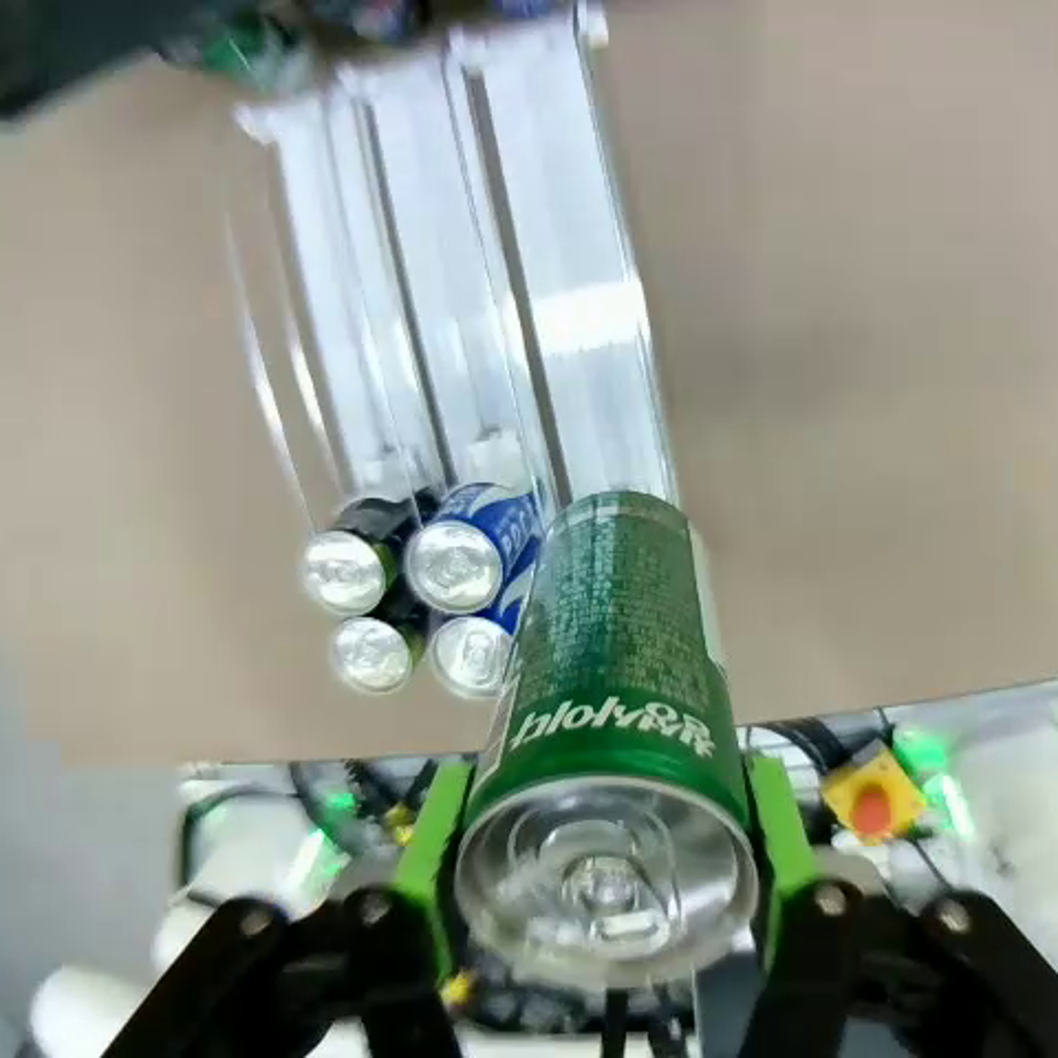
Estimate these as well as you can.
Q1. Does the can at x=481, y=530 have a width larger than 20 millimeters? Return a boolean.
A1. True

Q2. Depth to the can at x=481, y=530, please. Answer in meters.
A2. 0.400 meters.

